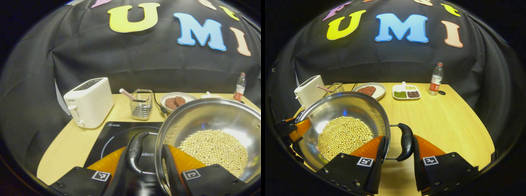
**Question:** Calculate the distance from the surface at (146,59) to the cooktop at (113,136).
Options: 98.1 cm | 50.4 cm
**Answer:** 50.4 cm

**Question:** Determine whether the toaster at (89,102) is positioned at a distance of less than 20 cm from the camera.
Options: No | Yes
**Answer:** No

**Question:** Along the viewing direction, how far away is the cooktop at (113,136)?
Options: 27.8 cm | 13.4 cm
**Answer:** 27.8 cm

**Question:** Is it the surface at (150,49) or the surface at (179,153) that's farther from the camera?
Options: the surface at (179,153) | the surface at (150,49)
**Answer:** the surface at (150,49)

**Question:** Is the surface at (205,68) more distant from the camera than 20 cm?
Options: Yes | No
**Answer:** Yes

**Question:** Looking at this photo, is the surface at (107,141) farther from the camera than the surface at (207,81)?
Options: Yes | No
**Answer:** No

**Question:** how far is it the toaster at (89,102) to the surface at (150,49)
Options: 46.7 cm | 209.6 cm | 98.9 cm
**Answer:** 46.7 cm

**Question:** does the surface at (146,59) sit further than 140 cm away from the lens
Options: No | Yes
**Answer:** No

